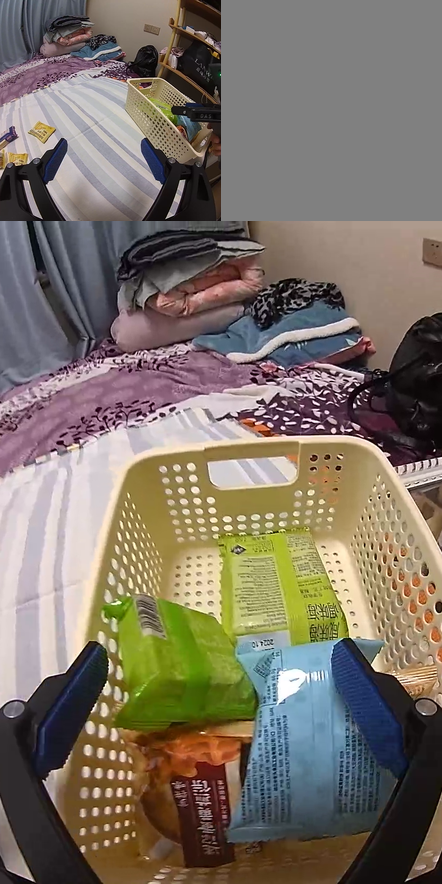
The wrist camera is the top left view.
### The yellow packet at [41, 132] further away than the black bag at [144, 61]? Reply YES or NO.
NO

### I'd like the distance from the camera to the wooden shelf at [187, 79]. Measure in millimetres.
535 millimetres, roughly.

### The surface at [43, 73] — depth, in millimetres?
The depth is 699 millimetres.

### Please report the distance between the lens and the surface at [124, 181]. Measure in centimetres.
Close to 18.6 centimetres.

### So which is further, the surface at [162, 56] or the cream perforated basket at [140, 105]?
The surface at [162, 56], by depth.

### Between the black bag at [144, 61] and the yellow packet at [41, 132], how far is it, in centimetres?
About 86.9 centimetres apart.

